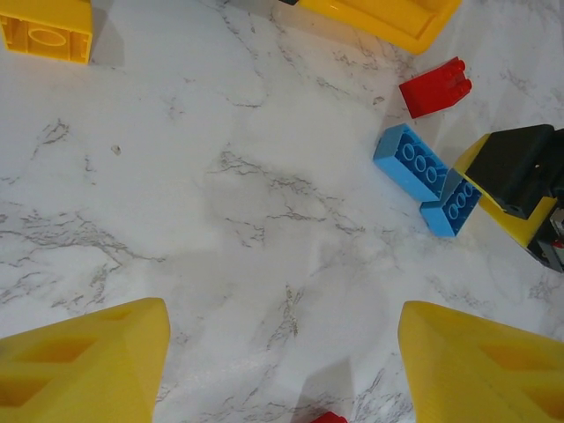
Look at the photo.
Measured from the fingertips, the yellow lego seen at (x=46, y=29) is 14.8cm away.
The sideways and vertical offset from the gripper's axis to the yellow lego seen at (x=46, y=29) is 9.8cm to the left and 6.8cm up.
